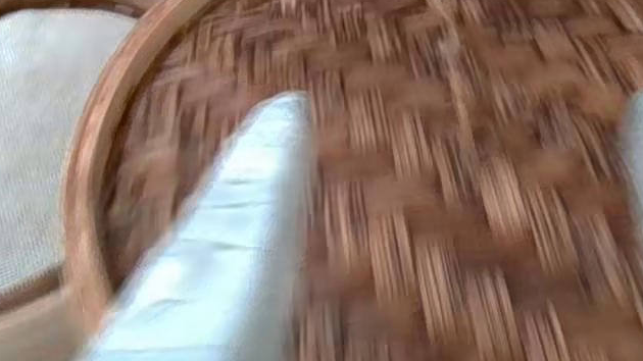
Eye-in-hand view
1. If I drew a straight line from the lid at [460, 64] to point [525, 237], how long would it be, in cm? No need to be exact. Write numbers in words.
Eight centimetres
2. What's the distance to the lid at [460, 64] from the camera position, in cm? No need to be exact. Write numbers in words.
Twenty-five centimetres
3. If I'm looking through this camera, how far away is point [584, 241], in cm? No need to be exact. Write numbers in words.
Twenty centimetres
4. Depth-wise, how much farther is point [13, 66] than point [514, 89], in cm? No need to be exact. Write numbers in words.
Twenty-three centimetres
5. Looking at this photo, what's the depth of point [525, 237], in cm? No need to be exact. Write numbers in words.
Twenty-one centimetres
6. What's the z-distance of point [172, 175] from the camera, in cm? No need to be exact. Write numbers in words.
Twenty-four centimetres
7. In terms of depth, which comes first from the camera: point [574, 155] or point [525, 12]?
Point [574, 155]
